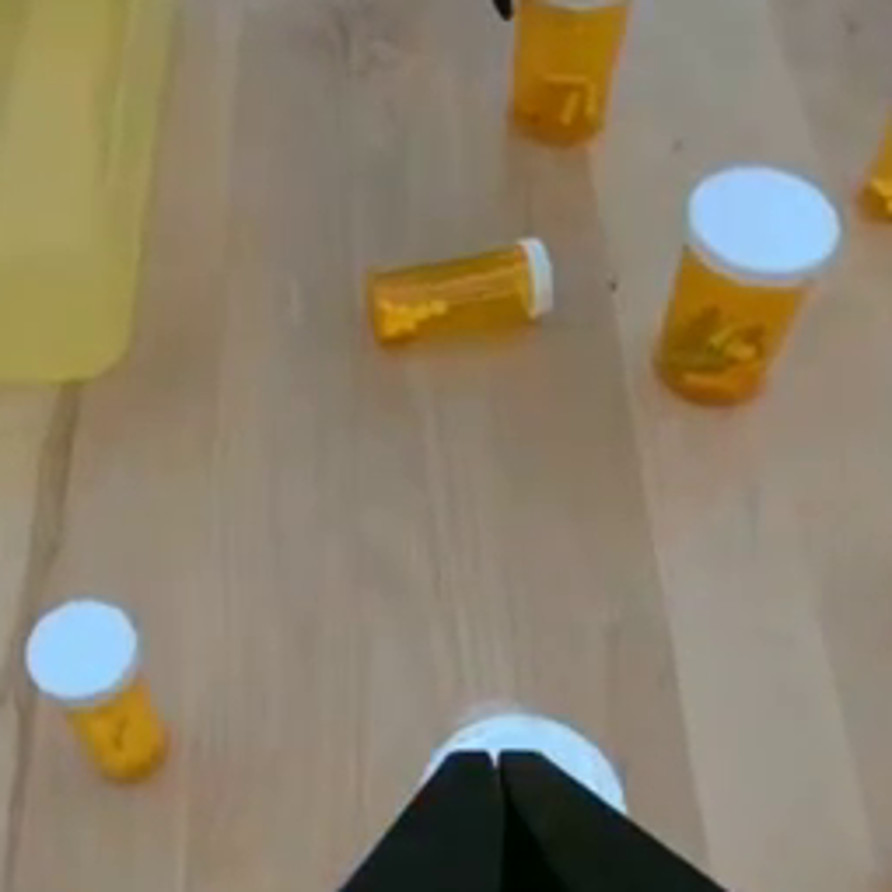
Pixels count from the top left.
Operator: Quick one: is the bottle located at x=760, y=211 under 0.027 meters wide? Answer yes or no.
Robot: No
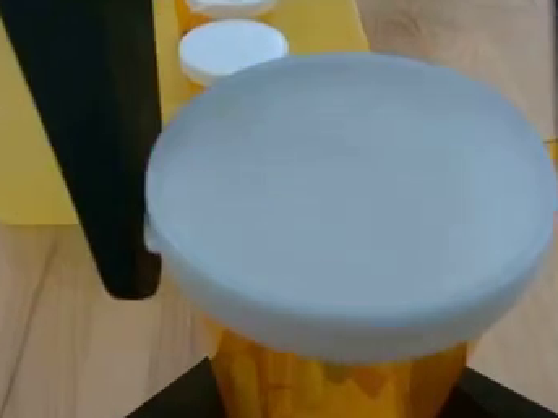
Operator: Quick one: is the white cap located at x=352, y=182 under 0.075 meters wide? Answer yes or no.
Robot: Yes
